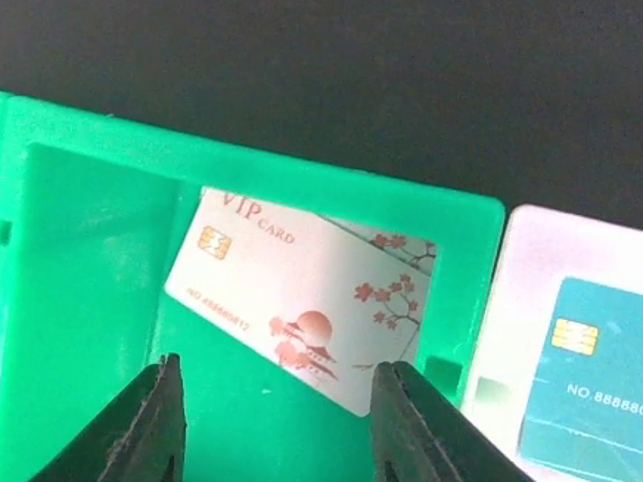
Is the teal card near x=631, y=411 on the left or right of the gripper as seen in the photo?
right

Where does the teal card near x=631, y=411 lie vertically with respect to the gripper's line of approach, according to the wrist camera (cm)? Use signs: + is up.
-6

How deep is the teal card near x=631, y=411 relative to the fingertips, in the gripper's pointing direction (cm)?
5

